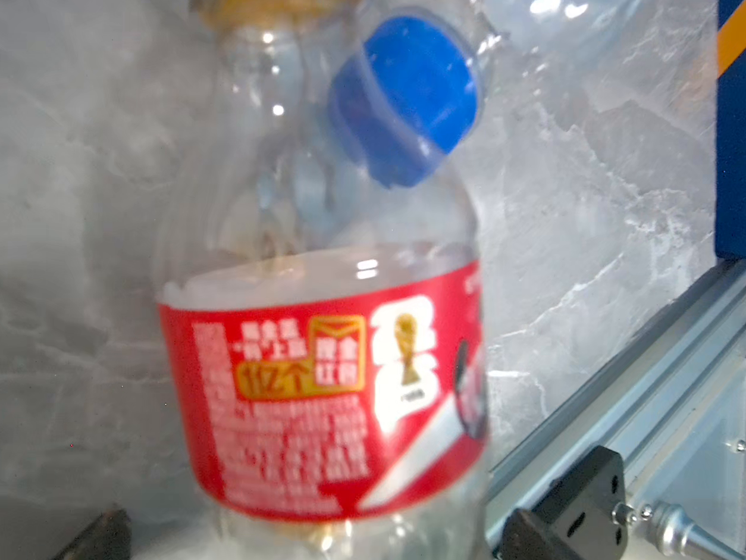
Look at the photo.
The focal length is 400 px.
Query: Does the gripper lie to the right of the blue cap at (409,91) in the frame? Write 1 for yes and 0 for no.
Result: 0
Query: What 3D move in camera directions (left/right, up/down, forward/back) takes the blue cap at (409,91) to the position of the red label at (317,388)?
Result: Left 18 mm; down 50 mm; back 23 mm
